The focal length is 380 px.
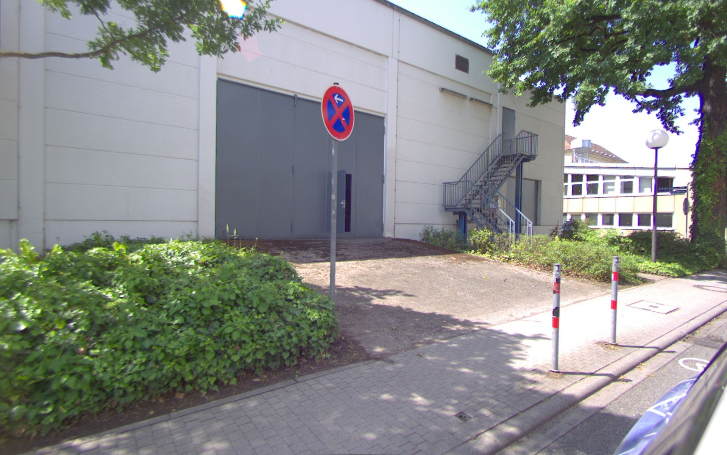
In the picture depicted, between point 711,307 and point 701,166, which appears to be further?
point 701,166

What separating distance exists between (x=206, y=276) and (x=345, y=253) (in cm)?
512

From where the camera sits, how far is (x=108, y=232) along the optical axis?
8557mm

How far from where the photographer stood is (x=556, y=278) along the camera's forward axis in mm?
8261

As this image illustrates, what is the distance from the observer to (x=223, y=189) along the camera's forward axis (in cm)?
1007

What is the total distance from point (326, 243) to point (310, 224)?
1.74 m

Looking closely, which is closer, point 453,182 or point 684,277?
point 684,277

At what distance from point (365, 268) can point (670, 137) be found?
9642 mm

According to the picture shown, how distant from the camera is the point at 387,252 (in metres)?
9.62

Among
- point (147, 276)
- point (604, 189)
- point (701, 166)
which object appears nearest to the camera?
point (147, 276)

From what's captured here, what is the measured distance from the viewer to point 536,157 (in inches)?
745

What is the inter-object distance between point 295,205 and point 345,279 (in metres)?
5.17

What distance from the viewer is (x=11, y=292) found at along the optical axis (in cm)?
315

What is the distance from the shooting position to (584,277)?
27.2 ft

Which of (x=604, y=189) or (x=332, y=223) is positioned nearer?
(x=332, y=223)

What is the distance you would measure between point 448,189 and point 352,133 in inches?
452

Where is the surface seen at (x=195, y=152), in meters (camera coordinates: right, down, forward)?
(-4.17, -1.73, 9.61)

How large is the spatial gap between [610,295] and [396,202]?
772cm

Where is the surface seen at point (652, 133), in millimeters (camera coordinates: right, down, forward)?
(8402, -2469, 10734)

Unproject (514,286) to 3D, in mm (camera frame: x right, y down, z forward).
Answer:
(3031, 1182, 7291)

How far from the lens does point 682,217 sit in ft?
87.3

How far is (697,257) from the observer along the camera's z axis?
37.8 feet

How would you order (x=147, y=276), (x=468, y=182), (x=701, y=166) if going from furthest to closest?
1. (x=468, y=182)
2. (x=701, y=166)
3. (x=147, y=276)
